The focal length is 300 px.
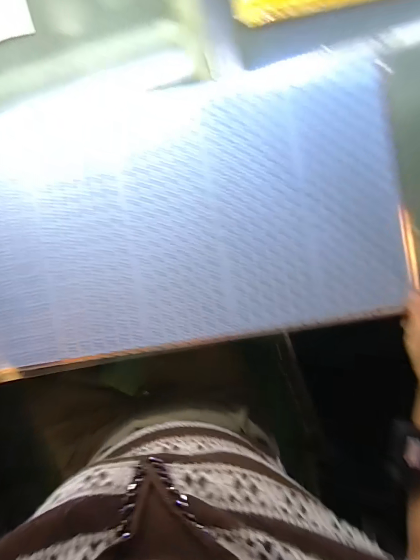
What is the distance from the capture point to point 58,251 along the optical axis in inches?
16.13

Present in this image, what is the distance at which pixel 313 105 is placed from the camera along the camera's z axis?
434mm

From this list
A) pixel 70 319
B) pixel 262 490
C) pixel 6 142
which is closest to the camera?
pixel 262 490

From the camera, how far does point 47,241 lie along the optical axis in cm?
40.8

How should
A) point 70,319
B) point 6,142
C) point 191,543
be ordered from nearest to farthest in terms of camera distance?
point 191,543, point 70,319, point 6,142

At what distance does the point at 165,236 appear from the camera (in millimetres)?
419

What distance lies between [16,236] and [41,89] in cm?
22.4

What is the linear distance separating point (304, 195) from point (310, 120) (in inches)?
3.72

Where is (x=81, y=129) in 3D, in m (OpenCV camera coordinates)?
(-0.206, -0.230, 0.482)

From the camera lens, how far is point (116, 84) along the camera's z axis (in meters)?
0.474

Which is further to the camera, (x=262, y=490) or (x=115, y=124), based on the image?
(x=115, y=124)

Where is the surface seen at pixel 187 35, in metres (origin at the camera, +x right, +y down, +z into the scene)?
(-0.038, -0.342, 0.468)

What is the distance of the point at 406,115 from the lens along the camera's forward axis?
671 mm

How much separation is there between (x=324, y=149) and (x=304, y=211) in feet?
0.268

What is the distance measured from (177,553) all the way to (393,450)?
293 mm

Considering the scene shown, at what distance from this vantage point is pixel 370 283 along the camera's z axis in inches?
17.01

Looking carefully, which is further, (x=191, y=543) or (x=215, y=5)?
(x=215, y=5)

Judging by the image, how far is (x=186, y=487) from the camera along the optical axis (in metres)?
0.223

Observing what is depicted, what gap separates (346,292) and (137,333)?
0.297 metres

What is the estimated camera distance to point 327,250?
434 mm

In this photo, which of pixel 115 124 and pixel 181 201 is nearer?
pixel 181 201

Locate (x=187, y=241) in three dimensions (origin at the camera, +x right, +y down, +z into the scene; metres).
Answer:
(-0.035, -0.048, 0.421)

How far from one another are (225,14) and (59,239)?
1.270ft
